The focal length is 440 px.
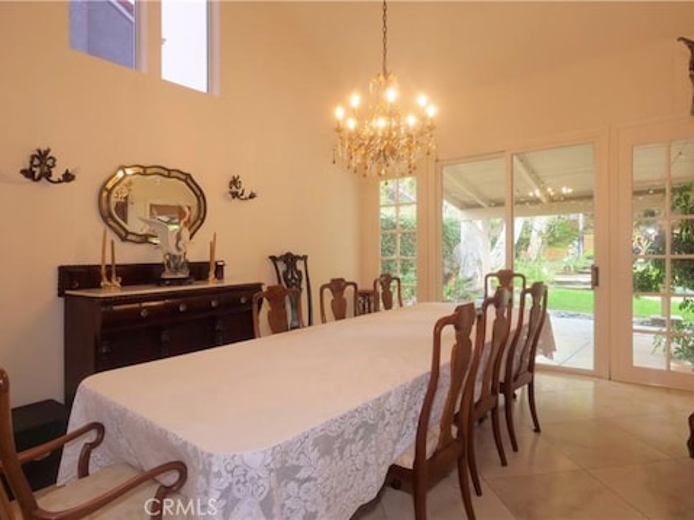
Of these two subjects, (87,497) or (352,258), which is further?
(352,258)

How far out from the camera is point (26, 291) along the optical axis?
8.77ft

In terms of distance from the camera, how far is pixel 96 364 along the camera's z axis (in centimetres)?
258

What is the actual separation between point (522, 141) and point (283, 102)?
238 centimetres

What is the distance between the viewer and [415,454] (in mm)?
1608

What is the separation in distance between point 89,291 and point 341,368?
1.91 metres

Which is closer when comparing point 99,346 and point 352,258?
point 99,346

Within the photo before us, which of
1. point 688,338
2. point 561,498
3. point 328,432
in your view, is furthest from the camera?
point 688,338

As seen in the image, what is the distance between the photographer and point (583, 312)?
13.6 ft

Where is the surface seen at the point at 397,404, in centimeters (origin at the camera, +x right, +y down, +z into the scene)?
(18, 50, 154)

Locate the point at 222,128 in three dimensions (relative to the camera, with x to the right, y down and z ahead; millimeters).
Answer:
(-1078, -1141, 3825)

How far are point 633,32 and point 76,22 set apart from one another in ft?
13.8

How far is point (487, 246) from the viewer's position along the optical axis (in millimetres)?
4636

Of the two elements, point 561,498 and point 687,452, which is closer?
point 561,498

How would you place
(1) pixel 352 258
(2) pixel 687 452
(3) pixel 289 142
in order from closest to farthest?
(2) pixel 687 452 → (3) pixel 289 142 → (1) pixel 352 258

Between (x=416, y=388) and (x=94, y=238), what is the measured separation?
247cm

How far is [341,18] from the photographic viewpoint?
426 centimetres

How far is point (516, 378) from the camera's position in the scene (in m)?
2.75

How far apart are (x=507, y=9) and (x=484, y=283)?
2.47 m

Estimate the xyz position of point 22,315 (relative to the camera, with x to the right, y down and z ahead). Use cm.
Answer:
(-196, 33, 266)

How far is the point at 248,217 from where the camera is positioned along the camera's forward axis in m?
4.07

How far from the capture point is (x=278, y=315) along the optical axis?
2.57m

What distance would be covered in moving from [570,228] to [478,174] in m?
1.06
